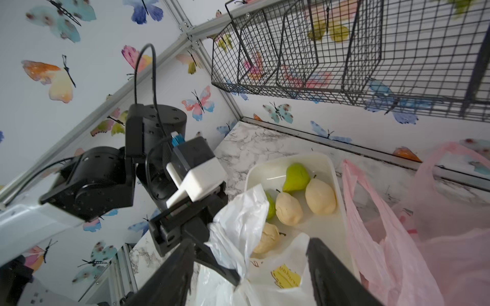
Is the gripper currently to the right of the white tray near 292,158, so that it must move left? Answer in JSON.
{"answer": false}
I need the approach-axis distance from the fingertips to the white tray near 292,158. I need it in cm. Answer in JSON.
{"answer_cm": 37.8}
